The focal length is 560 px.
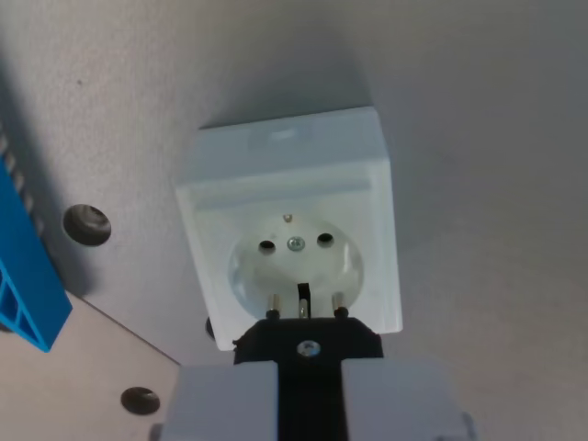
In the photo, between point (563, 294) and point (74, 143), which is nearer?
point (74, 143)

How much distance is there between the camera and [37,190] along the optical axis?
20.8 cm

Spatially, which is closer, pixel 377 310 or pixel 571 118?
pixel 377 310

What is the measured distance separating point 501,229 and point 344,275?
7.3 centimetres

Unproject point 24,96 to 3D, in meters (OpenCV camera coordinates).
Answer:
(-0.091, -0.043, 0.192)

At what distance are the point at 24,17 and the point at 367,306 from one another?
140mm

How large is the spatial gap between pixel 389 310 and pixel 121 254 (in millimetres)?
109

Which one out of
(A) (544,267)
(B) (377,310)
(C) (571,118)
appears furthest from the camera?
(A) (544,267)

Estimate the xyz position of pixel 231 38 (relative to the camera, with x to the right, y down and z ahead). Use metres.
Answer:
(-0.020, -0.060, 0.182)

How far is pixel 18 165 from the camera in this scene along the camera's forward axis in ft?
0.669

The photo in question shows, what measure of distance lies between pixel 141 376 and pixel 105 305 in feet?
0.129

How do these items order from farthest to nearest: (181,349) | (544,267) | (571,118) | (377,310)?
(181,349) → (544,267) → (571,118) → (377,310)

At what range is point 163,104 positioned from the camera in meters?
0.192

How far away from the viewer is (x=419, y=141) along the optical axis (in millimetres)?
197

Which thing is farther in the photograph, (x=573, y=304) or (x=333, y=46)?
(x=573, y=304)

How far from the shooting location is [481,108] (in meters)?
0.191

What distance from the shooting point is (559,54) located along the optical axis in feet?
0.600

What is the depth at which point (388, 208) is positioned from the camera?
15.6 cm

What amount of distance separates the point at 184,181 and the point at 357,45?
0.237 ft

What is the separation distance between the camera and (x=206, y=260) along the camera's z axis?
0.536 feet

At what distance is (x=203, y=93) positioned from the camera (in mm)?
190

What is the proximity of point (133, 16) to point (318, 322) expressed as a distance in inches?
4.60

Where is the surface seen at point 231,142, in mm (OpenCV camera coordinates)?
(-20, -26, 180)
